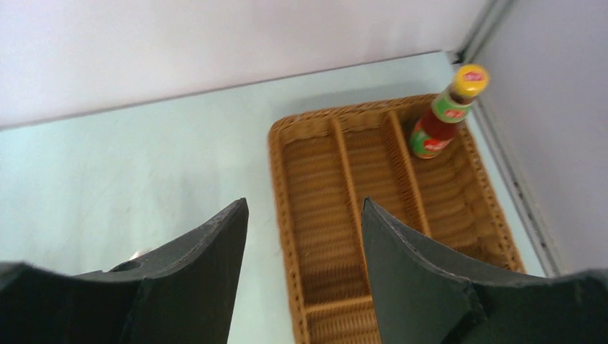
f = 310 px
Query: Where does the wicker tray @ 276,143 sit, left or right, with respect to the gripper?
Result: left
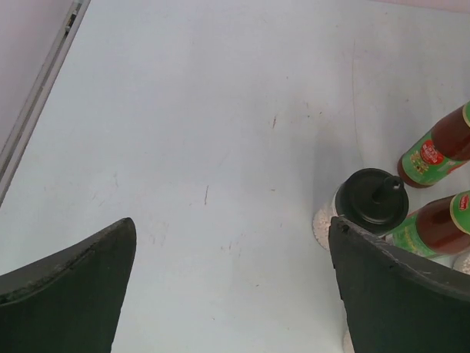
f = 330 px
Query: Where does the black-lidded jar sit, left or right, with respect to the gripper?
Result: right
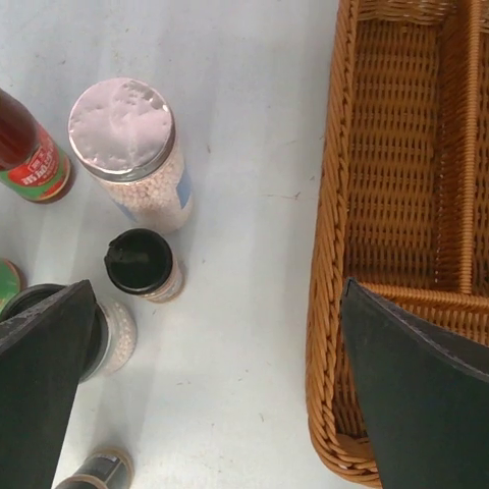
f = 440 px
Query: Where does the silver-lidded jar @ 130,138 sit, left or right, with respect to the gripper?
Result: left
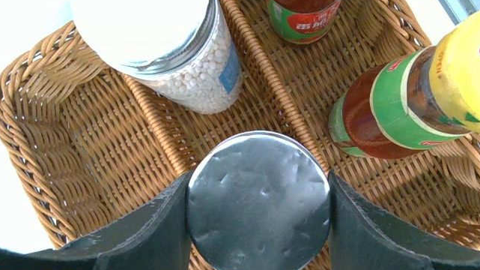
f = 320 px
Query: Where does the wicker tray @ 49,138 sit, left or right, with respect to the gripper?
Result: left
